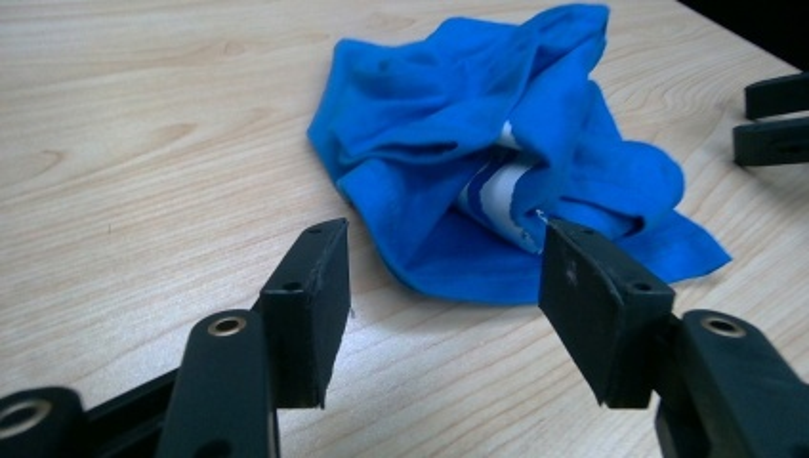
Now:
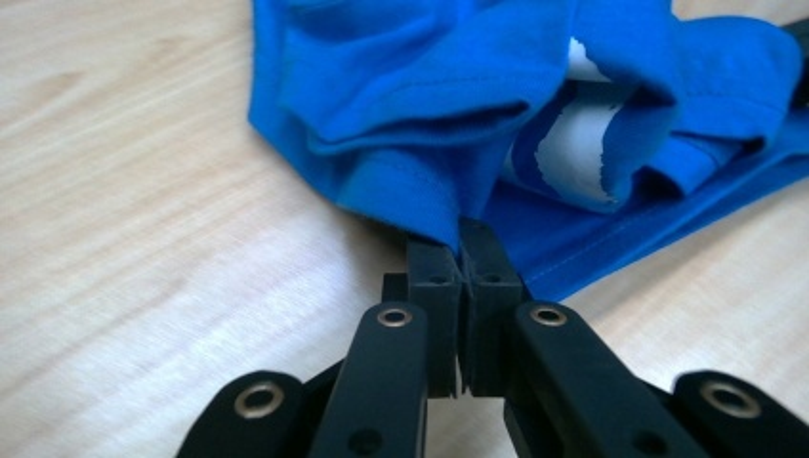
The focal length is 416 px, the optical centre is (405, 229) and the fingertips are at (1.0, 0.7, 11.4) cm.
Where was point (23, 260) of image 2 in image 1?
[142, 255]
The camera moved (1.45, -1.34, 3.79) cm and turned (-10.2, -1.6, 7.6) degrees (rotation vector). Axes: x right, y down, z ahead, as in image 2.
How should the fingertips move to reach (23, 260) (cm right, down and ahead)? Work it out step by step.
In image 1: (142, 255)
Lens distortion: small
Without the rotation = (142, 255) rotated by (10.2, 1.6, -7.6) degrees = (159, 214)
Shift in x = 159 - 23 = 136 px
Pixels from centre = 159 - 405 = -246 px
Depth = (focal length * move right - pixels from centre * move ahead) / shift = (416 * 1.45 - (-246) * 3.79) / 136 = (603.2 - (-932.34)) / 136 = 1535.54 / 136 = 11.3 cm
Right of the camera = (x - centre x) * depth / focal length = (23 - 405) * 11.3 / 416 = -10.4 cm
Down from the camera = (y - centre y) * depth / focal length = (260 - 229) * 11.3 / 416 = 0.8 cm
From the fingertips = (right, down, depth) - fingertips = (-10.4, 0.8, 11.3) - (1.0, 0.7, 11.4) = (-11.4, 0.1, -0.1) cm
Between the fingers? no
